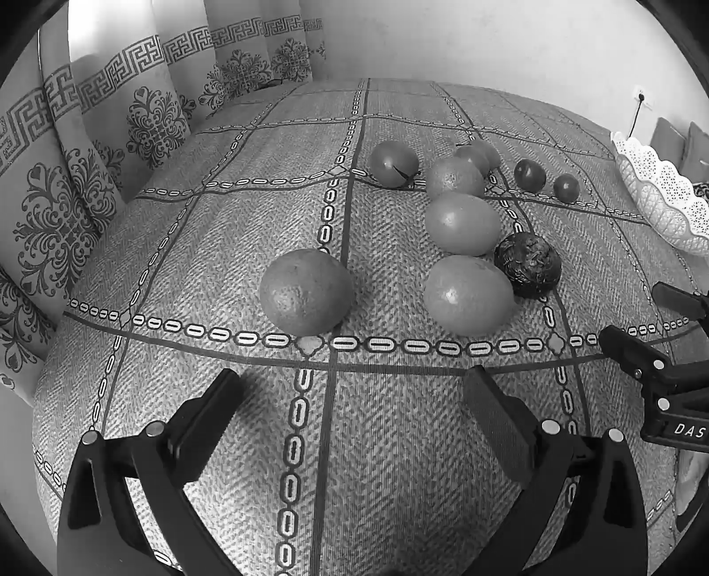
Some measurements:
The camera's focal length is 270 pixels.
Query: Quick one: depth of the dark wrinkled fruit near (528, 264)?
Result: Looks like 119 millimeters.
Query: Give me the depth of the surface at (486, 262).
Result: The surface at (486, 262) sits about 113 millimeters away.
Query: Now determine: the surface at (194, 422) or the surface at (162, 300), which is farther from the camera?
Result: The surface at (162, 300) is the farther one.
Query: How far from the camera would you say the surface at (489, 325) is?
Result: About 104 millimeters from the camera.
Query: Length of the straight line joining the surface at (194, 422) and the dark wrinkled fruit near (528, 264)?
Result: Somewhere around 159 millimeters.
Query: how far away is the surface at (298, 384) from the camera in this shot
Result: Approximately 110 millimeters.
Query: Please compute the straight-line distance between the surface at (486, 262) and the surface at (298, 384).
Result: I'd say 99 millimeters.
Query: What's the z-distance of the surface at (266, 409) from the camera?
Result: 104 millimeters.
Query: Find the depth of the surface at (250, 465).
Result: About 89 millimeters.
